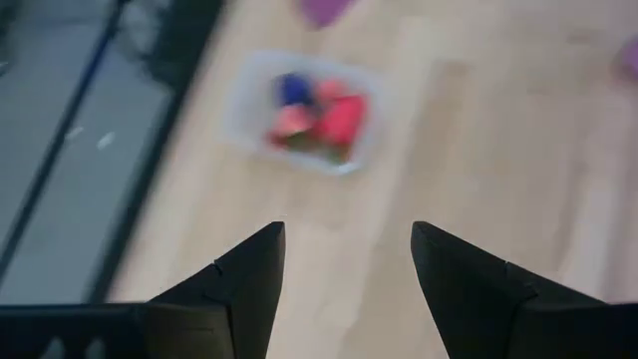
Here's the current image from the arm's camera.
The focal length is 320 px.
### Camera distance of the surface at (x=48, y=139)? [cm] Reply in plain English.
Close to 149.2 centimetres.

### What's farther from the viewpoint: the surface at (x=349, y=87) or the surface at (x=70, y=51)? Reply in plain English.
The surface at (x=70, y=51) is more distant.

### How far does the container at (x=299, y=112) lie from the point of view of this shot? [cm] Reply in plain English.
Roughly 36.6 centimetres from the viewpoint.

### Say the depth of the surface at (x=146, y=236). [cm] Reply in plain English.
About 42.0 centimetres from the camera.

### Estimate how far from the lens the surface at (x=583, y=112) is. [cm] Reply in plain English.
I'd estimate 37.5 centimetres.

